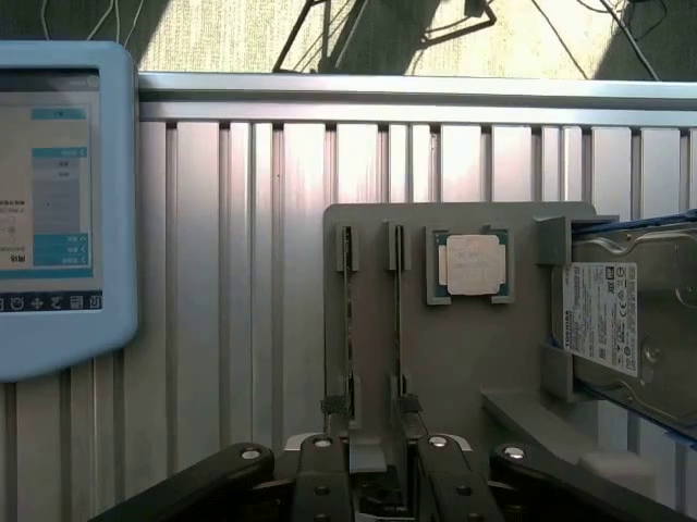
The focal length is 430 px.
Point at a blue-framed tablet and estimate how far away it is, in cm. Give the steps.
Pixel: (69, 92)
Opposite edges: (68, 42), (68, 364)
Size in the image = 364 − 42 = 322 px
True size ≈ 21.5 cm
Depth = focal length × true size / size in the image = 430 × 21.5 / 322 = 28.7 cm
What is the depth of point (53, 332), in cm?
27.8
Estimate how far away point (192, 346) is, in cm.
31.8
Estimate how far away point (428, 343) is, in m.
0.319
